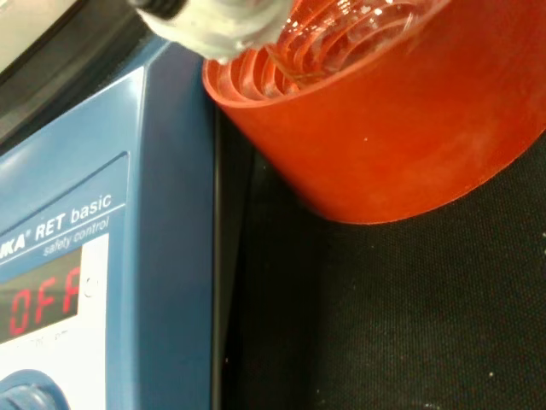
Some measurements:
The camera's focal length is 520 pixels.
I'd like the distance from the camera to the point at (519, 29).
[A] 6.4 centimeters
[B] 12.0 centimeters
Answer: B
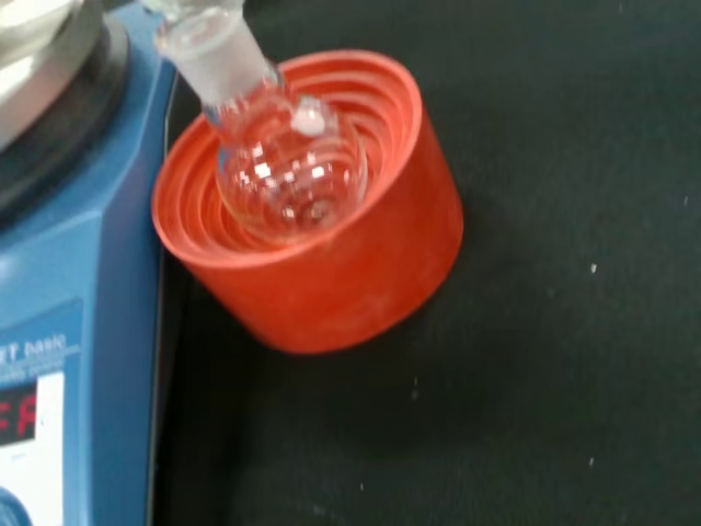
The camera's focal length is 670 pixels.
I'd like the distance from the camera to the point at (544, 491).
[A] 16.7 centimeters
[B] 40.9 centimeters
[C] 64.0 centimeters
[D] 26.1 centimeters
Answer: A
